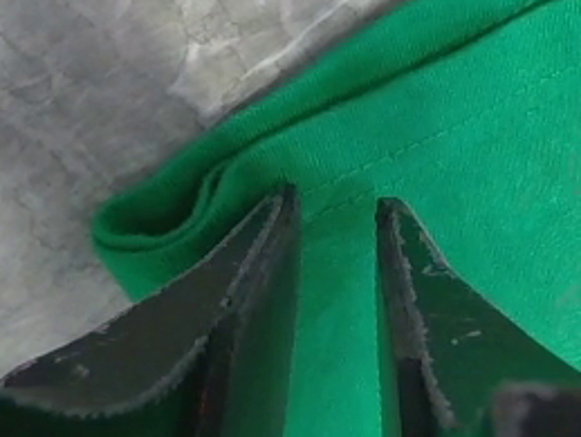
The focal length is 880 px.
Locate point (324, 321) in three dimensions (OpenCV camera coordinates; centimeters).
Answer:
(0.7, 1.9, 17.2)

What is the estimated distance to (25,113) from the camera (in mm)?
132

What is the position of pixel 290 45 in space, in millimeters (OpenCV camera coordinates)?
(0, -29, 144)

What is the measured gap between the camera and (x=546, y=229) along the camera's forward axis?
0.183 m

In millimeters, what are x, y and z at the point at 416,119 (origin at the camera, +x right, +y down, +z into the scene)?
(23, -18, 156)

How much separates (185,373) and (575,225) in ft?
0.424

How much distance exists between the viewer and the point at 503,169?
0.558 ft

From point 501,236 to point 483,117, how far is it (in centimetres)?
3.0

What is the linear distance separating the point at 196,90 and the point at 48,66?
23 mm

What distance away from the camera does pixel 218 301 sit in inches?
3.86

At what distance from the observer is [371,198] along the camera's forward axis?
0.162 metres

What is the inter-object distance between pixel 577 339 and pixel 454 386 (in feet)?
0.465

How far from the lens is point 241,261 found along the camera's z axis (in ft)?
0.367

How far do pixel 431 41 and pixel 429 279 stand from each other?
0.193 ft

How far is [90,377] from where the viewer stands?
0.077 metres

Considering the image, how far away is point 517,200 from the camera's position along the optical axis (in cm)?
17.6

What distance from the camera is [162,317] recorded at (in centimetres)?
9.4

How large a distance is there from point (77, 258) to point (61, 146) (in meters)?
0.020
